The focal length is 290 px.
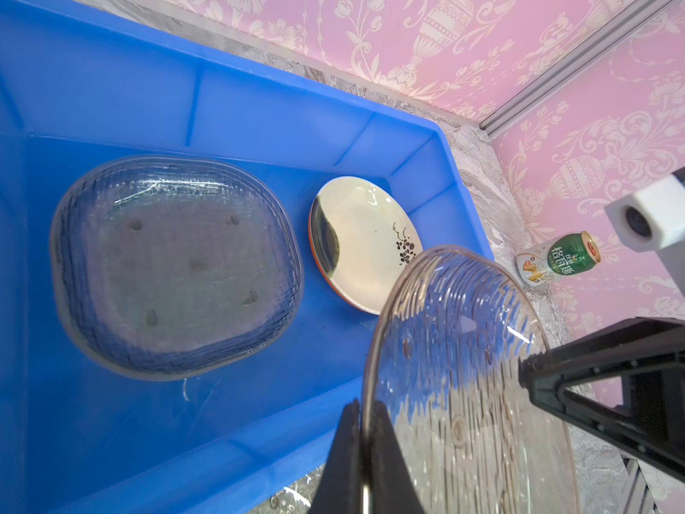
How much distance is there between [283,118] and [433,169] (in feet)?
0.585

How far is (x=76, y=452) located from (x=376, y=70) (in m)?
0.536

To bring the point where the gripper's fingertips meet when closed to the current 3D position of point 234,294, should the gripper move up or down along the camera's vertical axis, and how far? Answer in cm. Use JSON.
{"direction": "up", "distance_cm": 2.3}

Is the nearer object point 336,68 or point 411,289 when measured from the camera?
point 411,289

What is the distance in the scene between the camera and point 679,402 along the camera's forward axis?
119 millimetres

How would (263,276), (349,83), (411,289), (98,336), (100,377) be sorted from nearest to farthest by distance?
(411,289), (98,336), (100,377), (263,276), (349,83)

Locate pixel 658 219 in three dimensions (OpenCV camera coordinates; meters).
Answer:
(0.163, -0.018, 0.134)

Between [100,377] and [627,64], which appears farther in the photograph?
[627,64]

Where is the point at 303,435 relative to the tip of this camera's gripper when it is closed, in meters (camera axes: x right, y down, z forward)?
(-0.028, 0.041, 0.065)

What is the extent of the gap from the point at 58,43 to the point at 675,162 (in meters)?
0.788

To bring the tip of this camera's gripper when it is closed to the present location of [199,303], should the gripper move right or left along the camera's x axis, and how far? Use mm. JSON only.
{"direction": "left", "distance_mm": 107}

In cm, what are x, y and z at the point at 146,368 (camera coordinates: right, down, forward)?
(-10.9, 5.8, 17.3)

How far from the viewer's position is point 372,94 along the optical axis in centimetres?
45.6

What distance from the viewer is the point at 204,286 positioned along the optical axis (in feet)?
0.718

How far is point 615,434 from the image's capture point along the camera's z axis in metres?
0.129

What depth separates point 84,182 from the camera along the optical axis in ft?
0.612

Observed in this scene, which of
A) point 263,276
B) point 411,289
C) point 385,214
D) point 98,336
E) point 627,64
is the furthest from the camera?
point 627,64

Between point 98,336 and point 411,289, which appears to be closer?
point 411,289

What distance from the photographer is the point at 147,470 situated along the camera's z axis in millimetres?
185

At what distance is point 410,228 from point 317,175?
5.01 inches

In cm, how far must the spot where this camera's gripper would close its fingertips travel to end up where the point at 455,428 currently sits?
6.3

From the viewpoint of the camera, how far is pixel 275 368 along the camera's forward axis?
0.792ft

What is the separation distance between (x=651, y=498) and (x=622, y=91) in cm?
72.3

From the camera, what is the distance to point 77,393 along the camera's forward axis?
0.181 meters

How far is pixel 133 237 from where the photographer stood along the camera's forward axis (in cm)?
20.5

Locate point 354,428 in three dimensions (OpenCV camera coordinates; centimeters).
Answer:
(0.4, 4.4, 8.0)

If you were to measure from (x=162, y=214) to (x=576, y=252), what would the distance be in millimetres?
548
